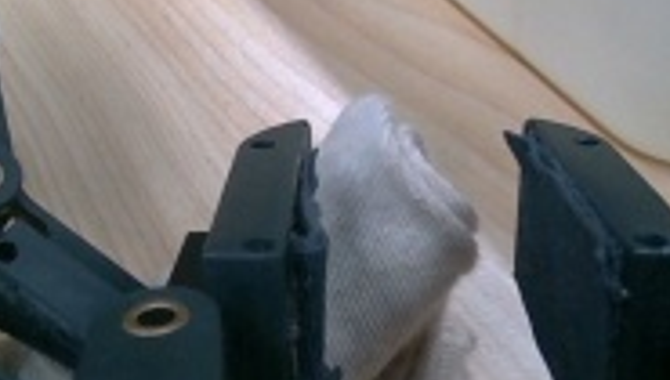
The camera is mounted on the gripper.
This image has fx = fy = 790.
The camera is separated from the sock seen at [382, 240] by 10.3 centimetres.
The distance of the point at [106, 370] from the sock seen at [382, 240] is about 4.8 centimetres.
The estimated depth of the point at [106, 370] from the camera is 6.2 centimetres.
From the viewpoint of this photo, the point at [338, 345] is 10.3 centimetres away.
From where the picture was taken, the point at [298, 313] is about 7.9 centimetres away.
